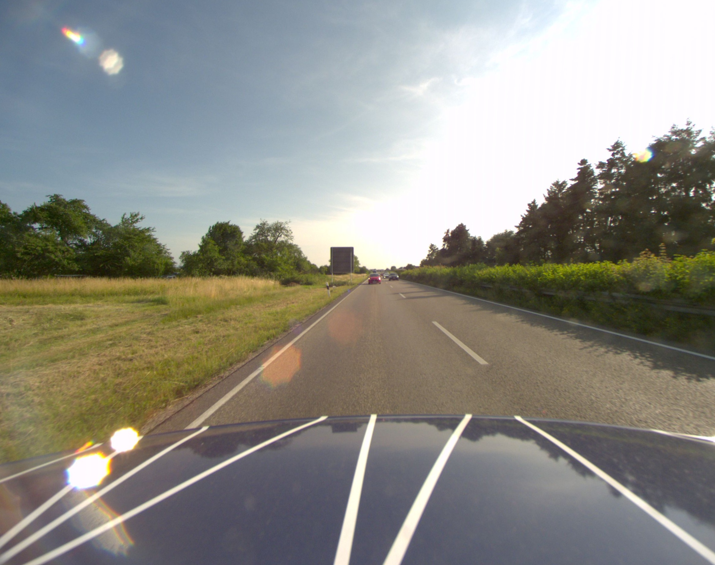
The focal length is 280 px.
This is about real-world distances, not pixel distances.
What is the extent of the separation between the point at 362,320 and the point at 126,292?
19010 mm

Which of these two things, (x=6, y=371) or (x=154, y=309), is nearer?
(x=6, y=371)

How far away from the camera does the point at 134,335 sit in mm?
9340

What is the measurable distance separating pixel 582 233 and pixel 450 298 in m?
31.0

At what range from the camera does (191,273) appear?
1367 inches

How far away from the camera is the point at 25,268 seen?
31886mm

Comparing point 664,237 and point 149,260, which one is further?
point 149,260

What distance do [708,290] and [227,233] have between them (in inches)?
1615

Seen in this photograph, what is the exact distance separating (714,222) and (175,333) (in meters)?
42.0

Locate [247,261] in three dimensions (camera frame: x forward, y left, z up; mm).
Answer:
(40876, 15484, 3016)

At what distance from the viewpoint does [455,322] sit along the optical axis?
876 cm

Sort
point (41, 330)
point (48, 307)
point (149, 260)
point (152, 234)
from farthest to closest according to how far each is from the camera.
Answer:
point (152, 234) > point (149, 260) > point (48, 307) > point (41, 330)

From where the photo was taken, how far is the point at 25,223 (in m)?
39.8

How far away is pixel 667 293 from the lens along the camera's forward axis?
18.9ft

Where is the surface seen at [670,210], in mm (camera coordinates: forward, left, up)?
(22970, -27829, 6408)

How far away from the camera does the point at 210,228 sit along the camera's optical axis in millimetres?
38960

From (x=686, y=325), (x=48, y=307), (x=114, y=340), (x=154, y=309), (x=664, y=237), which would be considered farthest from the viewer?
(x=664, y=237)

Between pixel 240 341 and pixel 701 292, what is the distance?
10.00 metres

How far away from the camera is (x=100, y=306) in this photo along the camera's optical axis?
15505 millimetres

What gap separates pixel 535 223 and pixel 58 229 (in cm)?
7012

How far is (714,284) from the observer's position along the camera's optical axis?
5088 mm

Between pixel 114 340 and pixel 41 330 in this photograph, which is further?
pixel 41 330

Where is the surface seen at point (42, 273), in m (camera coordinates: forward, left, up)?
(33.47, 34.89, 1.05)
